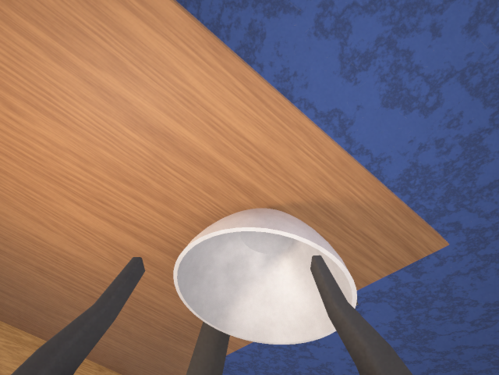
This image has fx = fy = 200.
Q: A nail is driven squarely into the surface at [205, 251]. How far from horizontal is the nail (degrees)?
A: 28°
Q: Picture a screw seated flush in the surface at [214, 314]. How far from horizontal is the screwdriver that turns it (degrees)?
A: 11°
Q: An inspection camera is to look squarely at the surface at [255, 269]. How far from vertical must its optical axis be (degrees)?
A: 55°
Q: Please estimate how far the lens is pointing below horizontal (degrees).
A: 60°
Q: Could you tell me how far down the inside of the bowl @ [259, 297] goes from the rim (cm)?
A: 11.6 cm
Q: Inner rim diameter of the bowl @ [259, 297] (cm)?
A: 21.4 cm
